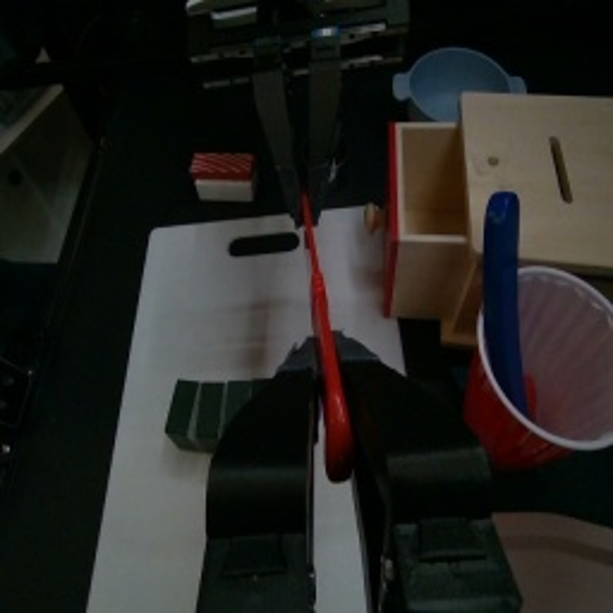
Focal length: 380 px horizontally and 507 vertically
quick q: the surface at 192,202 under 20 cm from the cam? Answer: No
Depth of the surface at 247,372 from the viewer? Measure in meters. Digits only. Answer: 0.355
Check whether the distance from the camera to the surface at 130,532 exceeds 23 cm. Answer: Yes
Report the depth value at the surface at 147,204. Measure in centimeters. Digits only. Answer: 44.6
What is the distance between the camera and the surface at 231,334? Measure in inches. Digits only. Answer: 14.6
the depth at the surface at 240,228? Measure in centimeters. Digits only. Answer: 42.5
